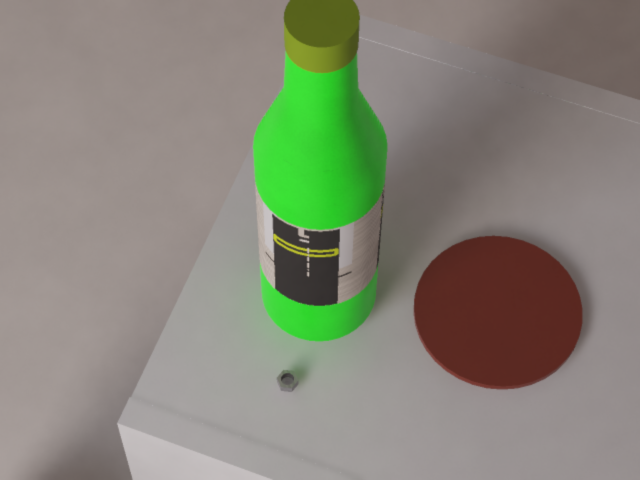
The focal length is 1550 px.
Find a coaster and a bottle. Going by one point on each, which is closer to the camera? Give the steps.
Coaster: pixel (497, 312), depth ~ 80.1 cm
Bottle: pixel (320, 179), depth ~ 66.7 cm
Depths: 66.7 < 80.1
Closer: bottle
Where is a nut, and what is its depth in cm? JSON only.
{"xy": [283, 376], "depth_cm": 78.4}
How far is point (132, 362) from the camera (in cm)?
110.8
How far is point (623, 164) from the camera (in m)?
0.850
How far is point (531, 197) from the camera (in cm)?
84.0
